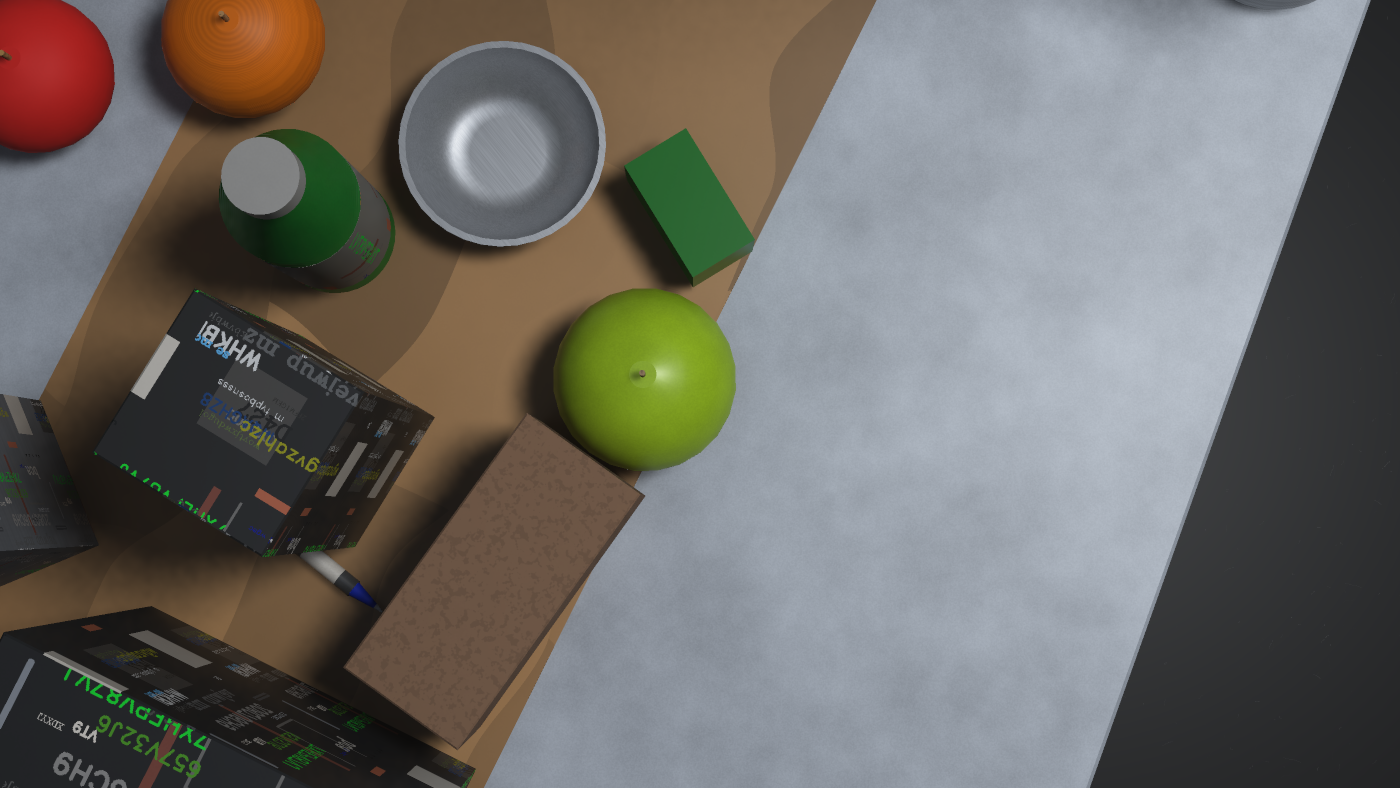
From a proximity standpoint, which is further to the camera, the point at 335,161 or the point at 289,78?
the point at 289,78

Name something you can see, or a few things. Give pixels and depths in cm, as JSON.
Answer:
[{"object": "box", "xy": [494, 581], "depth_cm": 84.7}]

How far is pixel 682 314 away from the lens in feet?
2.894

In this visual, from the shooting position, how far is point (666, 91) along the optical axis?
3.117 feet

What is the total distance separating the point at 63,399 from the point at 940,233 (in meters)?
0.412

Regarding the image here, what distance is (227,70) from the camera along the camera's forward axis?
0.888m

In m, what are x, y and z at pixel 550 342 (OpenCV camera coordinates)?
(-0.069, -0.024, 0.943)

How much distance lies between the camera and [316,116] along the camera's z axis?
94.9 centimetres

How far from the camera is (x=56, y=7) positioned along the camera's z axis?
0.902 meters

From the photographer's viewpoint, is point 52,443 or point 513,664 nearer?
point 513,664

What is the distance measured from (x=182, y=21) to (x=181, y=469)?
246 mm

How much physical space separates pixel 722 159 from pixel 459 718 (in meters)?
0.286

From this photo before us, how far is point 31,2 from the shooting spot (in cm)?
89.8

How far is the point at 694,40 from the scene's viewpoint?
3.122 ft

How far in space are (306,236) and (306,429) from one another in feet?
0.362

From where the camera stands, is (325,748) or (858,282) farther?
(858,282)

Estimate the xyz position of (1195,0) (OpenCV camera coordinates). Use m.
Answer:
(0.231, -0.184, 0.954)

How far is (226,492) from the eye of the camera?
737 mm
